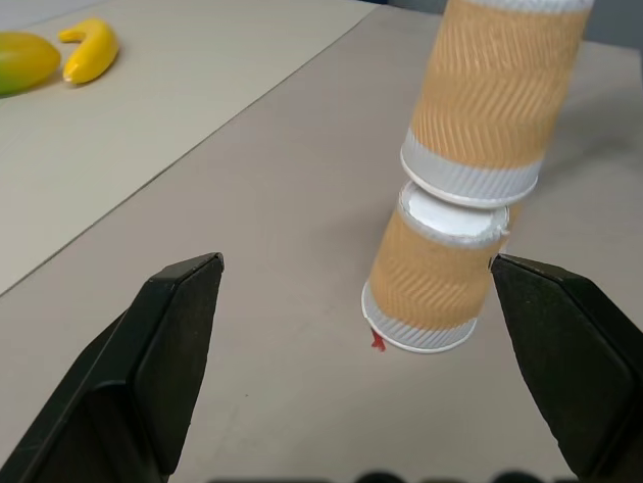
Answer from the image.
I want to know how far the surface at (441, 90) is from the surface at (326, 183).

7.0 inches

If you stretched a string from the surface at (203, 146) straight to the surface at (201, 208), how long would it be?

3.5 inches

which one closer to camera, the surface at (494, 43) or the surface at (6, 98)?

The surface at (494, 43)

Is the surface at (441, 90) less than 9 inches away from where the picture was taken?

Yes

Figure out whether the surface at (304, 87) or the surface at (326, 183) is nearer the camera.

The surface at (326, 183)

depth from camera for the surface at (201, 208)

12.1 inches

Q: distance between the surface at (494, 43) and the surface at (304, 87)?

13.6 inches

